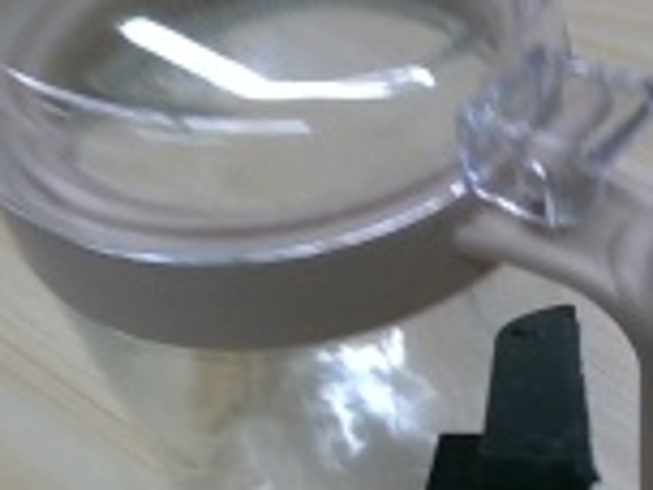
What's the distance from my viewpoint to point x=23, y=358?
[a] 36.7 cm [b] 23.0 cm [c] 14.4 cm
b
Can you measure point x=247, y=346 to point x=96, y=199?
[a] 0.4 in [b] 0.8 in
b
